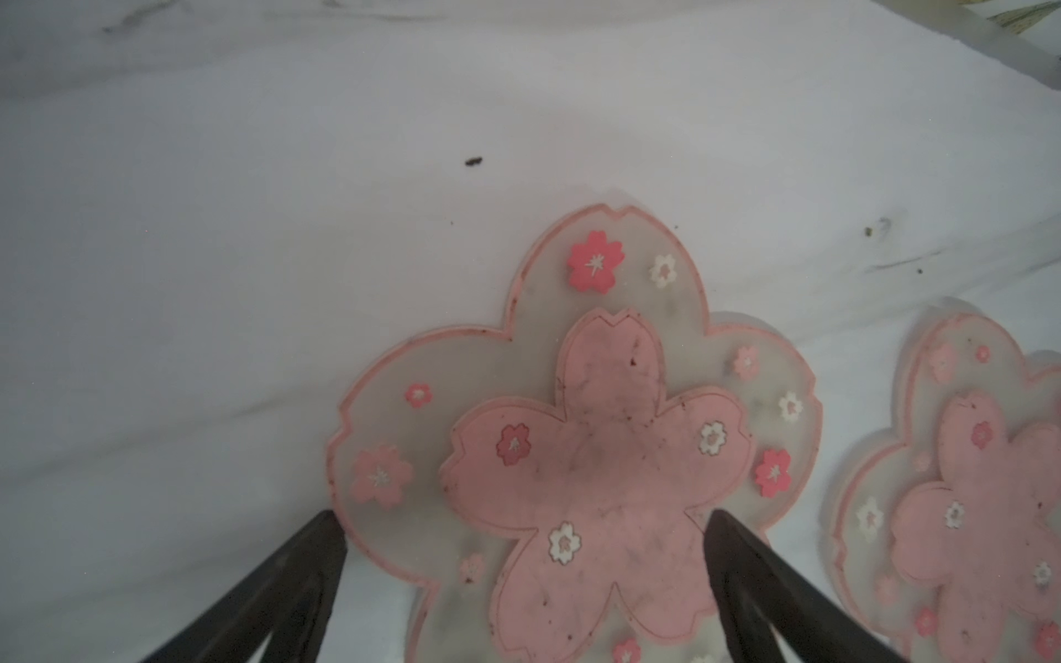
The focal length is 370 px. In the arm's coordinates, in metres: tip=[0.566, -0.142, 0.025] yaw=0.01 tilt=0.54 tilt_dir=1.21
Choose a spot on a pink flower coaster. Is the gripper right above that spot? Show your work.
Pink flower coaster: at (539, 450)
Where the gripper would land: (513, 517)
Error right in the picture: about 0.007 m
Error up in the picture: about 0.018 m
Picture right, in the arm's axes = (cos(yaw), sin(yaw)) = (cos(0.01), sin(0.01)) = (1.000, 0.010)
Picture up, in the arm's axes = (-sin(yaw), cos(yaw)) = (-0.010, 1.000)
Move = error right * picture right + error up * picture up = 0.007 * (1.000, 0.010) + 0.018 * (-0.010, 1.000) = (0.007, 0.018) m
Goal = tip + move = (0.566, -0.142) + (0.007, 0.018) = (0.573, -0.124) m
Length of the move = sqrt(0.007^2 + 0.018^2) = 0.019 m
Lined up (within 0.02 m)? 0.019 < 0.02, so yes
